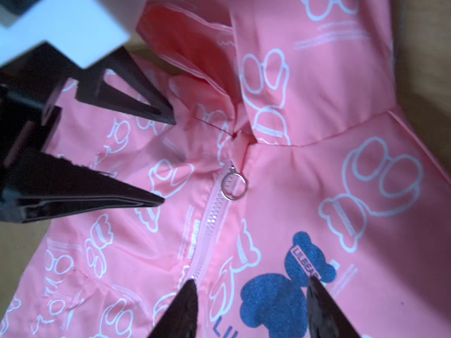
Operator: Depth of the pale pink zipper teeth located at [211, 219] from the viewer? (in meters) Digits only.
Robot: 0.182
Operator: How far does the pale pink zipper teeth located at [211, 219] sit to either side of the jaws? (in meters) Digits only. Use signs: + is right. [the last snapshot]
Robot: -0.026
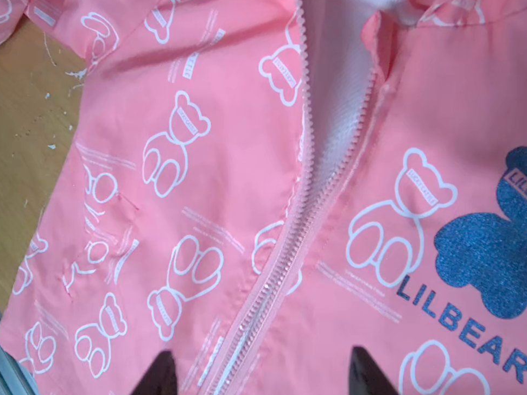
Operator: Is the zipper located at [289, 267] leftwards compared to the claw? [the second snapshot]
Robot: No
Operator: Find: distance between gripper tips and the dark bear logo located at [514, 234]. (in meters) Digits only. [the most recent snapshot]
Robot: 0.138
